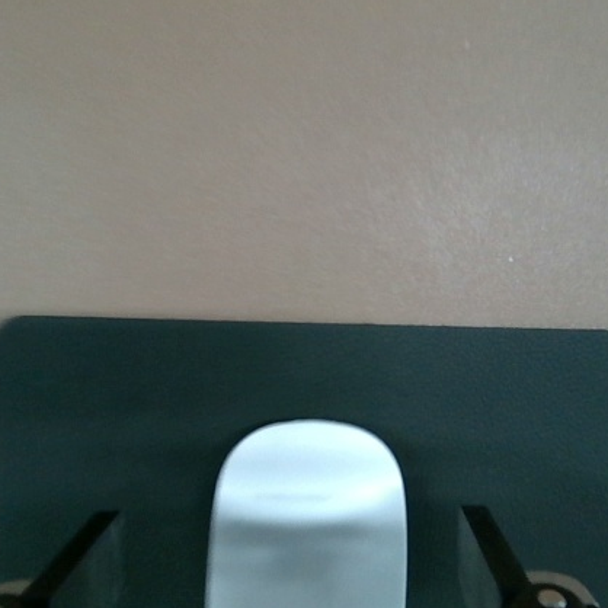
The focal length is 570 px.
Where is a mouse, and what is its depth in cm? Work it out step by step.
Position in the image: (304, 533)
Endpoints: (210, 534), (406, 534)
Apparent size = 406 - 210 = 196 px
Real size ≈ 5.9 cm
Depth = focal length * real size / apparent size = 570 * 5.9 / 196 = 17.2 cm
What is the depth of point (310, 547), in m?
0.169
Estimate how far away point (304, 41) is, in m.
0.176
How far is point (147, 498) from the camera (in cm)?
17.9
